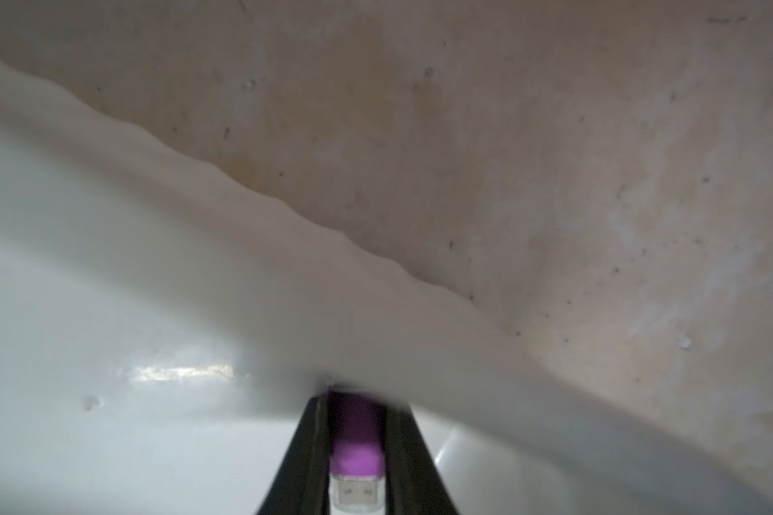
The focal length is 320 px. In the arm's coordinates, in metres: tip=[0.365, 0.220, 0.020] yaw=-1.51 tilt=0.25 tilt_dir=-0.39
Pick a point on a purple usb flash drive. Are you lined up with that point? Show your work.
Purple usb flash drive: at (355, 440)
Where the gripper would land: (346, 417)
Gap right in the picture ≈ 0.000 m
Gap up in the picture ≈ 0.004 m
Picture right, in the arm's axes = (cos(yaw), sin(yaw)) = (cos(-1.51), sin(-1.51)) = (0.061, -0.998)
Picture up, in the arm's axes = (-sin(yaw), cos(yaw)) = (0.998, 0.061)
Move = gap right × picture right + gap up × picture up = 0.000 × (0.061, -0.998) + 0.004 × (0.998, 0.061) = (0.004, 0.000) m
Target = tip + move = (0.365, 0.220) + (0.004, 0.000) = (0.369, 0.220) m
Length of the move = √(0.004² + 0.000²) = 0.004 m
Lined up (within 0.02 m)? 0.004 < 0.02, so yes
